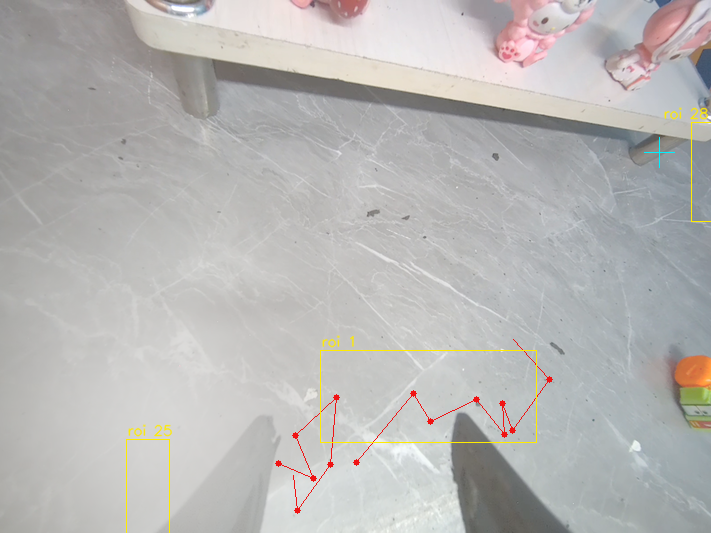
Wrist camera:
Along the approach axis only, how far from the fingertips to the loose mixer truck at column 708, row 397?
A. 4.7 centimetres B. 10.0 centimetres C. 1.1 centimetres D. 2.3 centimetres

B.

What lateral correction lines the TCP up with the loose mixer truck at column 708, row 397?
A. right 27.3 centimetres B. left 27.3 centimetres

A.

